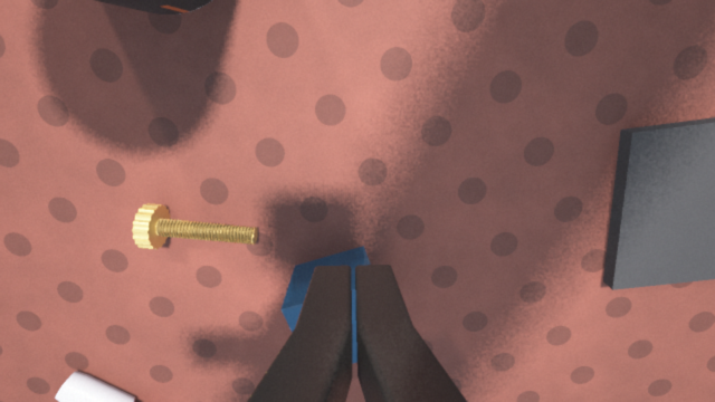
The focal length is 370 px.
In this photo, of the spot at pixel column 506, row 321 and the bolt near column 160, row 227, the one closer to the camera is the bolt near column 160, row 227.
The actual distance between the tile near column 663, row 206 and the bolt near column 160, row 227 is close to 21 cm.
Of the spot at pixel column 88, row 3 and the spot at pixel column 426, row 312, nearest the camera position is the spot at pixel column 88, row 3.
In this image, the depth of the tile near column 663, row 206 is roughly 16 cm.
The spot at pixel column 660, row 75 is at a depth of 15 cm.
